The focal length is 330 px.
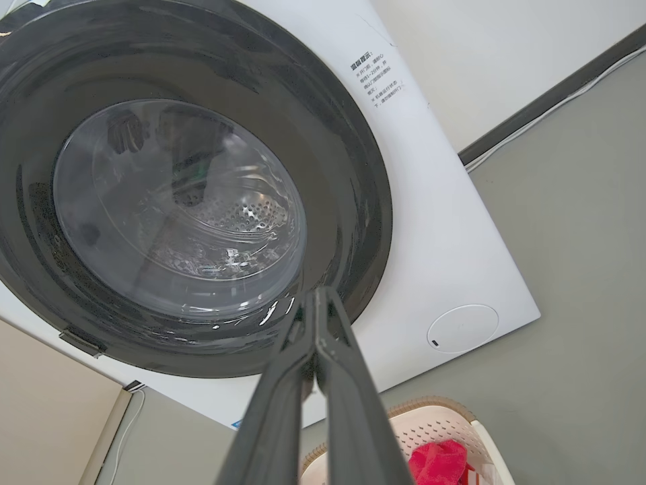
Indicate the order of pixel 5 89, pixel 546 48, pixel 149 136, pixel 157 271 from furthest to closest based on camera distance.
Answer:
pixel 546 48
pixel 157 271
pixel 149 136
pixel 5 89

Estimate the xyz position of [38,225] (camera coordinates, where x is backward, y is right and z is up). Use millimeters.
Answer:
(-346, -319, 19)

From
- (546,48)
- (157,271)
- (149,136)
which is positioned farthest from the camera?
(546,48)

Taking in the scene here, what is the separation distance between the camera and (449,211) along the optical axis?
367mm

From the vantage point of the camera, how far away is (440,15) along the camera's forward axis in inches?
22.45

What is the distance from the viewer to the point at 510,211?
2.070ft

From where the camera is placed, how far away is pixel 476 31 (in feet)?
1.935

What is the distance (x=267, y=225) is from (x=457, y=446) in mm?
337

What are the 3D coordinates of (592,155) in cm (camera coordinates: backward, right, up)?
(-60.0, 49.5, 16.0)

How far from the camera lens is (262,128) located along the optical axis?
294 millimetres

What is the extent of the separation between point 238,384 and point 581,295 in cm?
53.8

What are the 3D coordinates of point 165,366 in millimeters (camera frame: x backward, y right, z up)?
(-454, -225, -177)

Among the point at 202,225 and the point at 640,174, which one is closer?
the point at 202,225

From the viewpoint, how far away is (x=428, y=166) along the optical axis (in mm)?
336

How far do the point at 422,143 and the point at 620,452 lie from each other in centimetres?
39.9

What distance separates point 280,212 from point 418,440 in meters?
0.320

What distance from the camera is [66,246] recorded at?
37.5 centimetres

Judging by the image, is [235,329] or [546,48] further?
[546,48]

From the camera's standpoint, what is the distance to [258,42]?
24.9 cm

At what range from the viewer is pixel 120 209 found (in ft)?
1.255

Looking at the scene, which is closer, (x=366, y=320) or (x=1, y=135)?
(x=1, y=135)

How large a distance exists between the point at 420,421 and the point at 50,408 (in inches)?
39.00

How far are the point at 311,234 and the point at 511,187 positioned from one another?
0.509 metres
